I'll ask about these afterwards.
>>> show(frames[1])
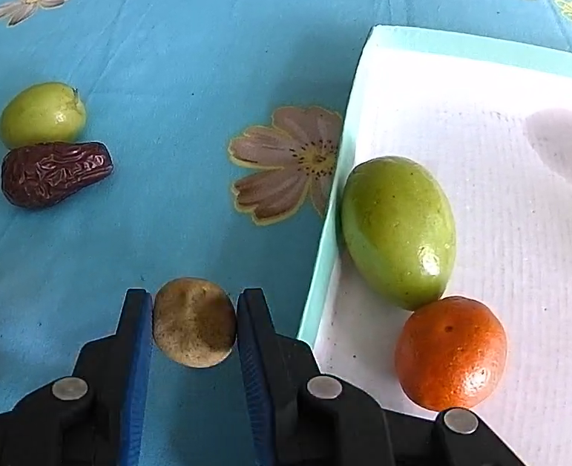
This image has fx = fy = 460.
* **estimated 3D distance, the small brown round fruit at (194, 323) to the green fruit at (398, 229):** 69 mm
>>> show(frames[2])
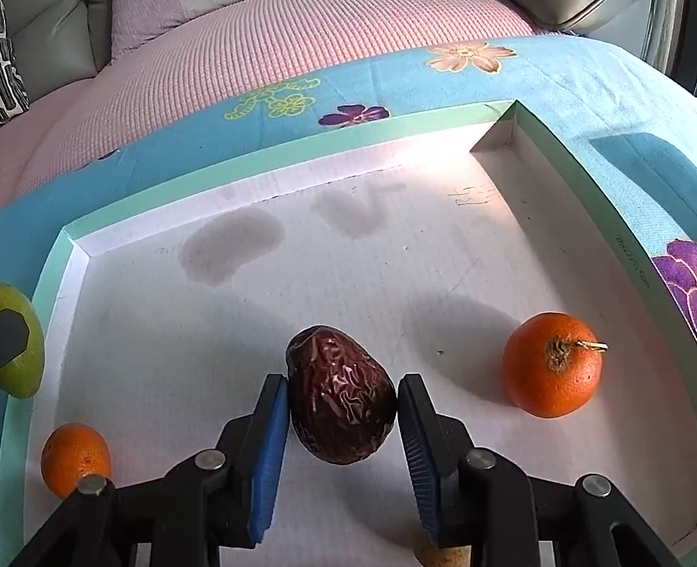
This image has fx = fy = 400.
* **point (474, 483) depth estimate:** 70 mm
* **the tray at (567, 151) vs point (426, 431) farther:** the tray at (567, 151)
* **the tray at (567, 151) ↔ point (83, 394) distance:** 271 mm
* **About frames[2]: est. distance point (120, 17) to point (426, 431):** 803 mm
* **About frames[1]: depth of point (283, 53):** 245 mm
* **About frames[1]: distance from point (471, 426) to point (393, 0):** 267 mm
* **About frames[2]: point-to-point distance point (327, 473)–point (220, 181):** 159 mm
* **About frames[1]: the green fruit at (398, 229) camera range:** 142 mm
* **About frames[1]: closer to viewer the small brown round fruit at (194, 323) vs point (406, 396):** the small brown round fruit at (194, 323)
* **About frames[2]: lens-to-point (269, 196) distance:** 218 mm
